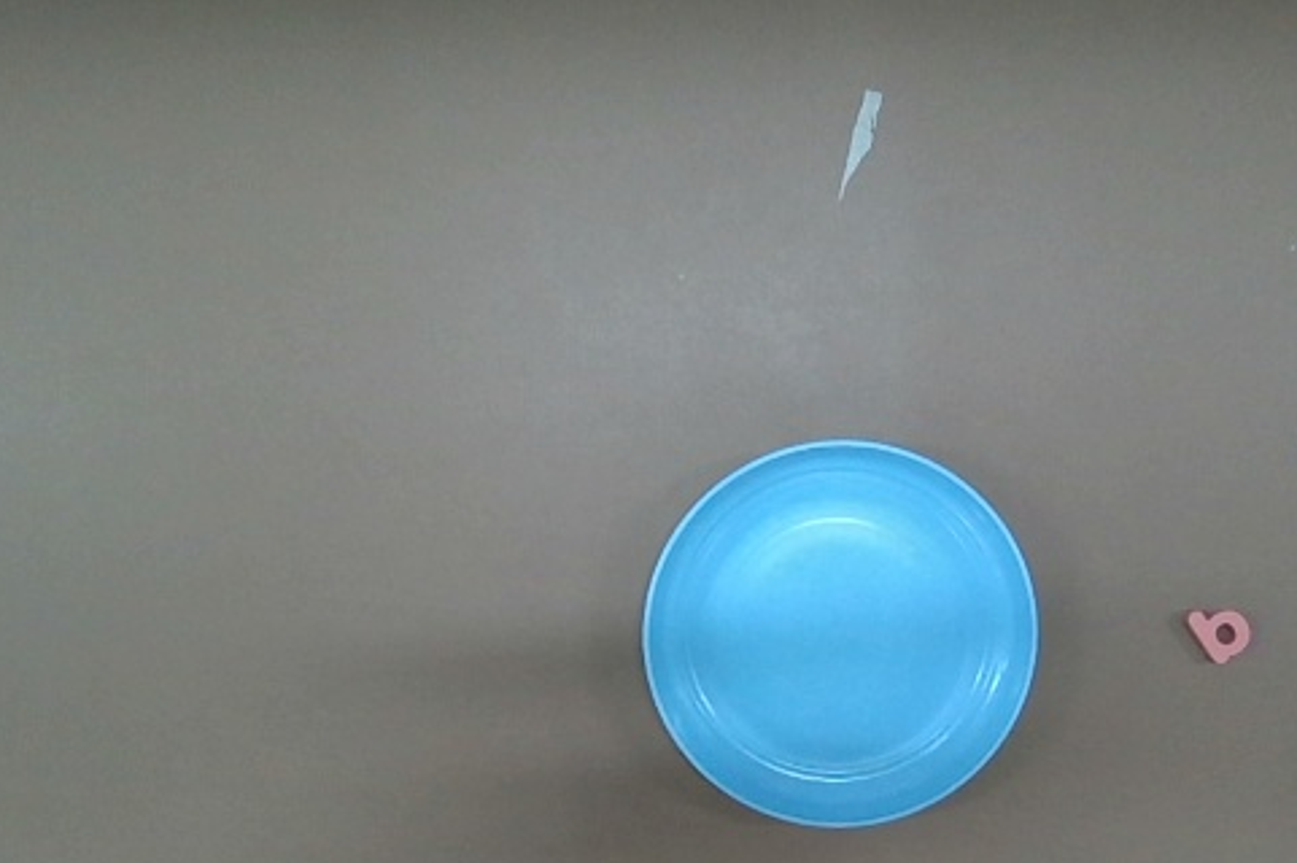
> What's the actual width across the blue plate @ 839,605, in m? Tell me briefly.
The physical width of the blue plate @ 839,605 comes out to 0.197 metres.
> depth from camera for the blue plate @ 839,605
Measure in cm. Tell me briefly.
The z-distance from the camera to the blue plate @ 839,605 is 54.3 centimetres.
